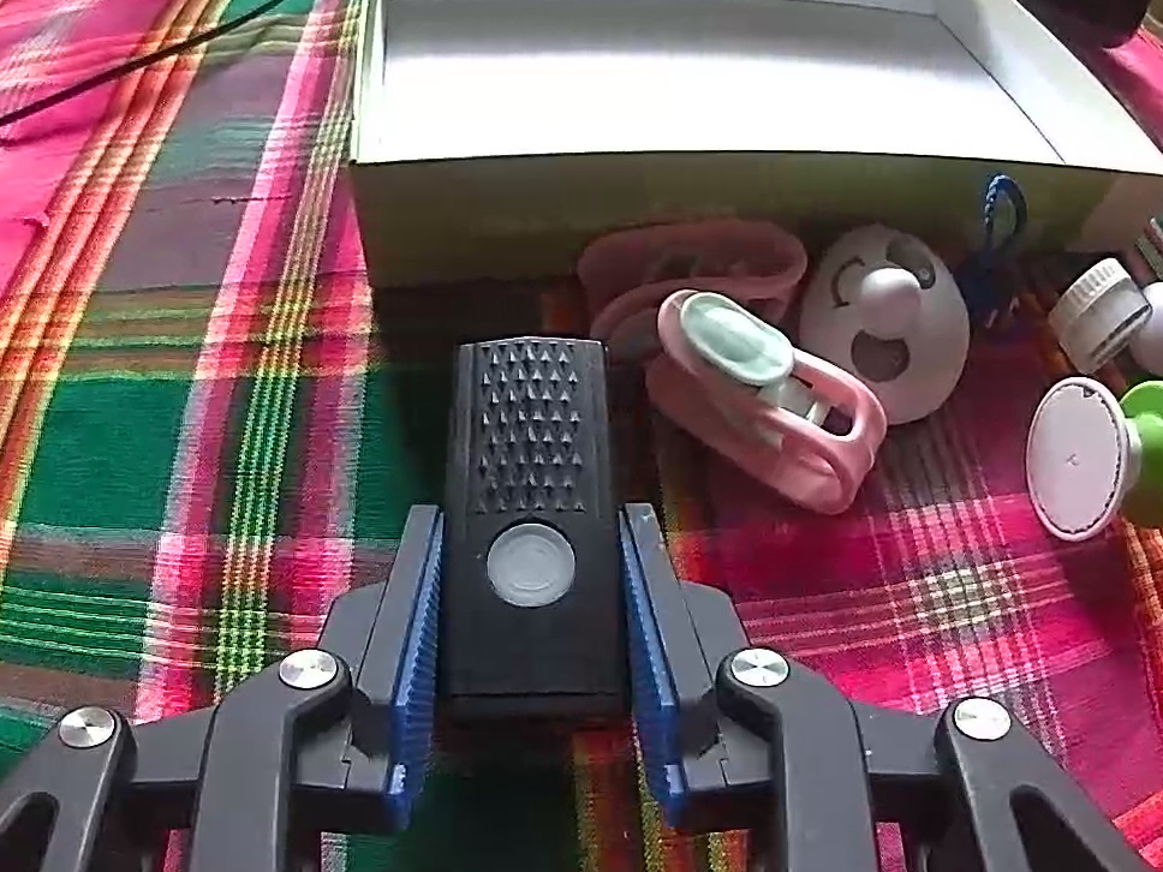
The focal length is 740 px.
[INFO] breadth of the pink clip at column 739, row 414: 2.4 centimeters
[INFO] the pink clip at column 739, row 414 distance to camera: 12.9 centimeters
